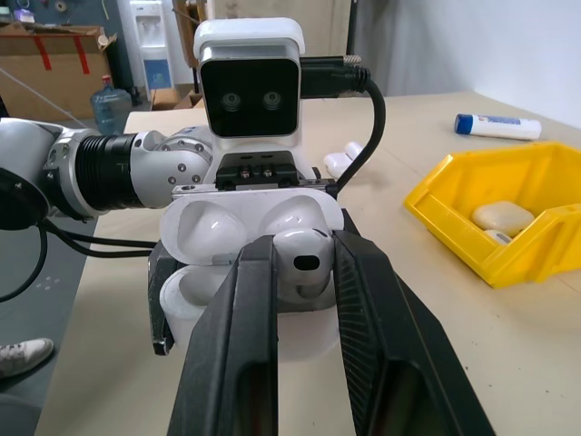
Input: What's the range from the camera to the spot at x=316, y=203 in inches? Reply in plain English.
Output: The distance from the camera to the spot at x=316, y=203 is 4.3 inches.
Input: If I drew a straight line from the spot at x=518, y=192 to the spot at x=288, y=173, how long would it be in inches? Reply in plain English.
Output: The distance separating the spot at x=518, y=192 and the spot at x=288, y=173 is roughly 14.0 inches.
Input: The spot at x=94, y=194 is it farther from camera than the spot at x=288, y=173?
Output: yes
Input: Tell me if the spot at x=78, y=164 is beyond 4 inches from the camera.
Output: yes
